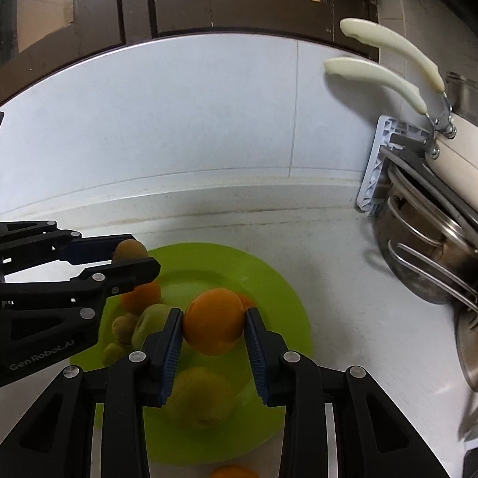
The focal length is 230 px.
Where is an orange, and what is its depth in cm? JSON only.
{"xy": [215, 316], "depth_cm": 10.7}
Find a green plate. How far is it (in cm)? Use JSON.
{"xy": [192, 267], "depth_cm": 24.1}
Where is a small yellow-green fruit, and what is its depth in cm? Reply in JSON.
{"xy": [123, 325], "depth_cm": 17.7}
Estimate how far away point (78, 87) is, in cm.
18.6
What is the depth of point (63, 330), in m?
0.072
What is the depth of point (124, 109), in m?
0.221
